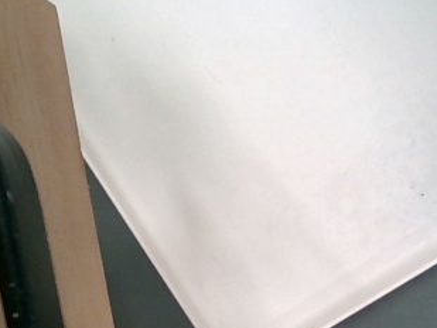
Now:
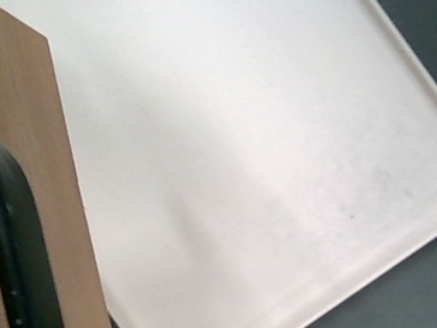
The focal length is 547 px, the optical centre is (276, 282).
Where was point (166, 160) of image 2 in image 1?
[231, 126]
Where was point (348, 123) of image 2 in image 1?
[425, 97]
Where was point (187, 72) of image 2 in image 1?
[259, 35]
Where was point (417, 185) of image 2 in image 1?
out of view
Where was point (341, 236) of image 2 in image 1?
[409, 214]
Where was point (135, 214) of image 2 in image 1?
[195, 180]
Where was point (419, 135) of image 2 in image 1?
out of view
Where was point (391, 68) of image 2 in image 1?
out of view
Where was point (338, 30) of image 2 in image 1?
out of view
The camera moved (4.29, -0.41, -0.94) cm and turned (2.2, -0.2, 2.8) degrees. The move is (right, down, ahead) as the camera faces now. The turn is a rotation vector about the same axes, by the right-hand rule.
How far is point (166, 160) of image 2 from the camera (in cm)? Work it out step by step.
In image 1: (231, 126)
Lens distortion: small
Without the rotation = (231, 126) rotated by (-2.2, 0.2, -2.8) degrees = (226, 151)
Shift in x = 226 − 166 = 60 px
Pixels from centre = 226 − 276 = -50 px
Depth = (focal length × move right − pixels from centre × move ahead) / shift = (547 × 4.29 − (-50) × (-0.94)) / 60 = (2346.63 − 47) / 60 = 2299.63 / 60 = 38.3 cm
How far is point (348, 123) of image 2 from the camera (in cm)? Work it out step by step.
In image 1: (425, 97)
Lens distortion: small
Without the rotation = (425, 97) rotated by (-2.2, 0.2, -2.8) degrees = (417, 113)
Shift in x = 417 − 348 = 69 px
Pixels from centre = 417 − 276 = 141 px
Depth = (focal length × move right − pixels from centre × move ahead) / shift = (547 × 4.29 − 141 × (-0.94)) / 69 = (2346.63 − (-132.54)) / 69 = 2479.17 / 69 = 35.9 cm
